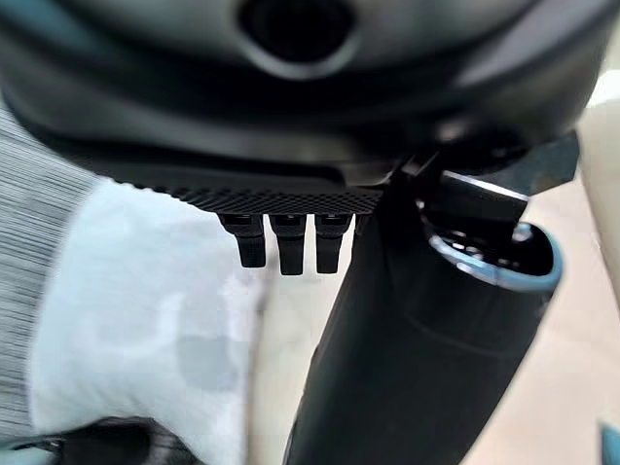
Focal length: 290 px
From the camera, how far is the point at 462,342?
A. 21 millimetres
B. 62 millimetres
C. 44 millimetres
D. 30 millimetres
B. 62 millimetres
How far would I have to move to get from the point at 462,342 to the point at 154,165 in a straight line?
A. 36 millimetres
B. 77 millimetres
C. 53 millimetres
B. 77 millimetres
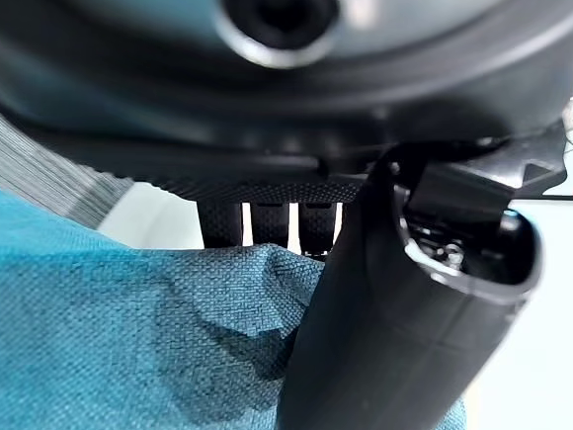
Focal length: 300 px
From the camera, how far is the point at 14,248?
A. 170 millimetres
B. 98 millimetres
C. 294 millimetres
B. 98 millimetres
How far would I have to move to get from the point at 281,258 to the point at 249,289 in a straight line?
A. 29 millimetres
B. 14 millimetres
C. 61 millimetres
B. 14 millimetres
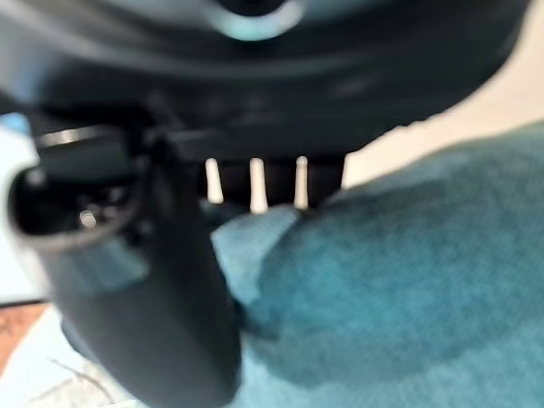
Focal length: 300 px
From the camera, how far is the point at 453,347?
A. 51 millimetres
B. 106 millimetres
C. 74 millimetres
C. 74 millimetres
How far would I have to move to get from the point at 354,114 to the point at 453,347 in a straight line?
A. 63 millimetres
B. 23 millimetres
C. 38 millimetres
A. 63 millimetres
